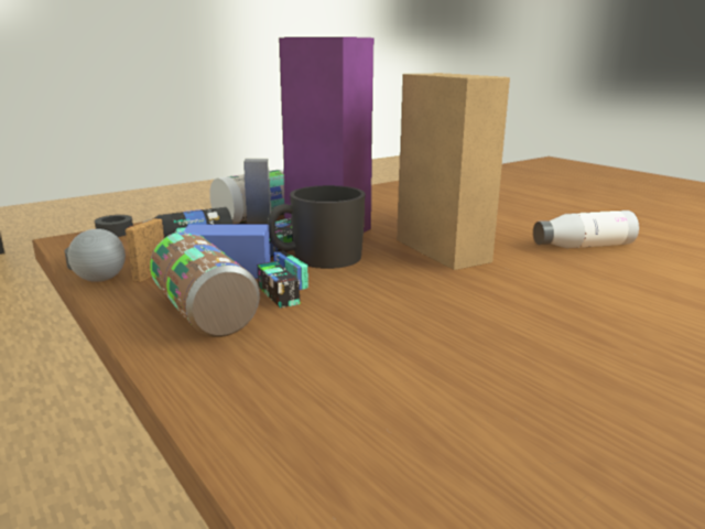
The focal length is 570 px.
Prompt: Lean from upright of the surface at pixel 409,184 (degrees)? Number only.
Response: 0

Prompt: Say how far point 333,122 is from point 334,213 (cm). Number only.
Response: 14

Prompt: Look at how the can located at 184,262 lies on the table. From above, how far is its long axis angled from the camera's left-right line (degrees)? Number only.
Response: 57

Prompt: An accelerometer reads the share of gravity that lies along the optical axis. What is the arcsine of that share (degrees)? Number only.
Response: 20

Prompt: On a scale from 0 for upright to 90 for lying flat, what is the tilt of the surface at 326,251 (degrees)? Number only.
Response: 4

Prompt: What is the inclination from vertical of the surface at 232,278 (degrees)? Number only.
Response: 0

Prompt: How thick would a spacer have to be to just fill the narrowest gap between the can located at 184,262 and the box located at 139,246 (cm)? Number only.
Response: 5

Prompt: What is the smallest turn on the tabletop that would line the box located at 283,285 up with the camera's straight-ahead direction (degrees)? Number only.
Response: 28

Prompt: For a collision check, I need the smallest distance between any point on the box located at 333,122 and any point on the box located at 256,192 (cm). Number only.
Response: 2

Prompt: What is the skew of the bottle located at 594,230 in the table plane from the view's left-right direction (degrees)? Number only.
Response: 12

